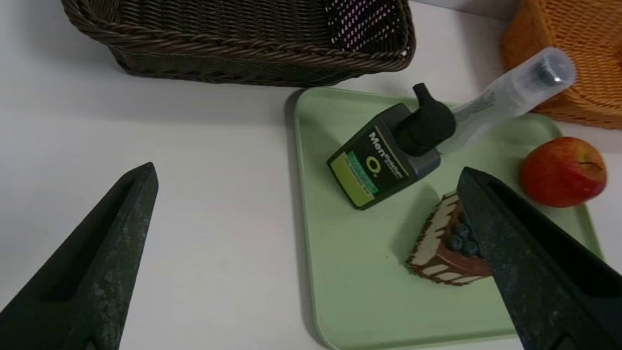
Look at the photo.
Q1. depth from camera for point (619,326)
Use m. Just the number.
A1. 0.073

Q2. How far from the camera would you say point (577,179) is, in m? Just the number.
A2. 0.459

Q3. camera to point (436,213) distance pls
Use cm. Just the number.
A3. 43.4

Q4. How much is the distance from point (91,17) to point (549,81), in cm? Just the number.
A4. 36.9

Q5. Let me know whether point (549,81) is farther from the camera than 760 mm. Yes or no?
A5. No

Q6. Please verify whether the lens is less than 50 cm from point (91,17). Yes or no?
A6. Yes

